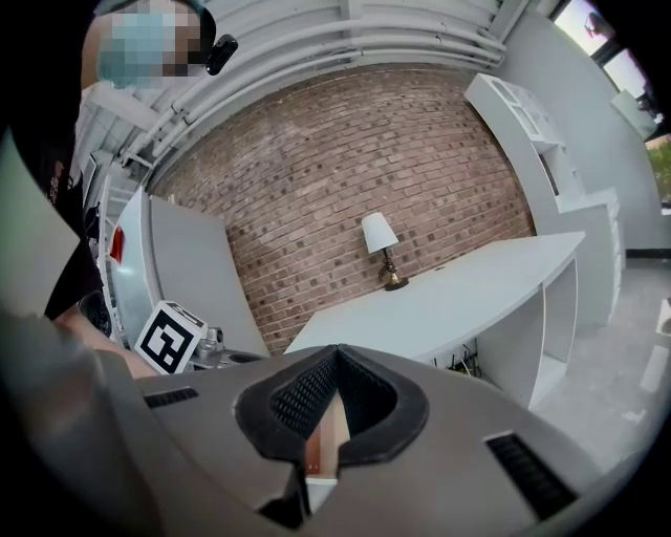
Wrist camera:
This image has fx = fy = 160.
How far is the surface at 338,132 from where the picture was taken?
87.7 centimeters.

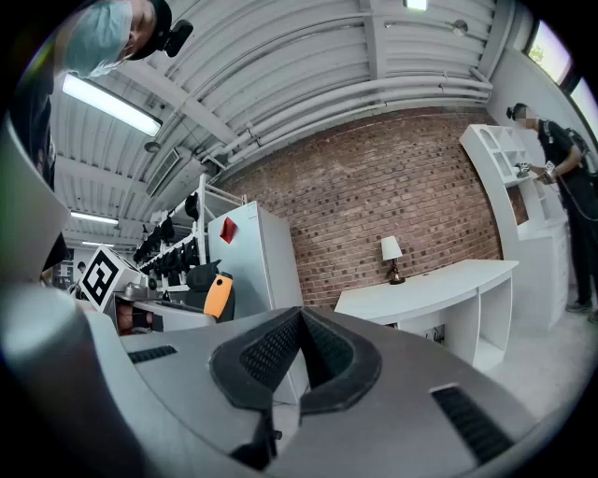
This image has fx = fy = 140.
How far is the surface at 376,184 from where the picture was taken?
123.5 centimeters.

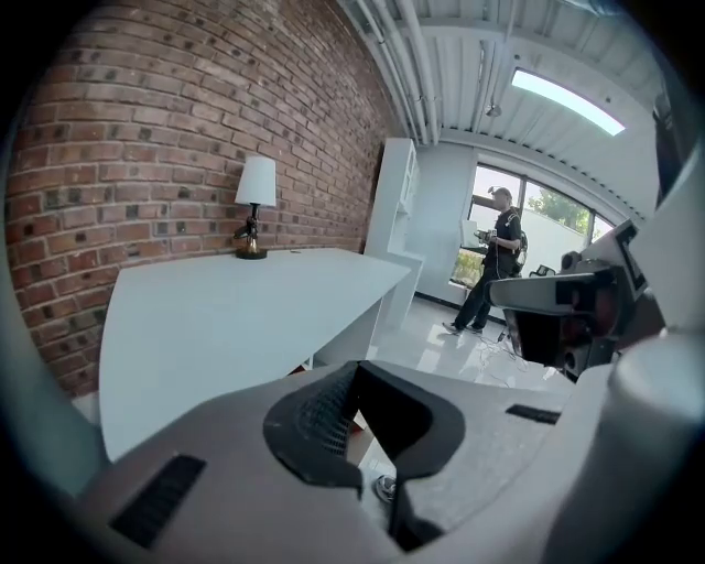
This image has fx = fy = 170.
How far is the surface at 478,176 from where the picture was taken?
230.8 centimeters.

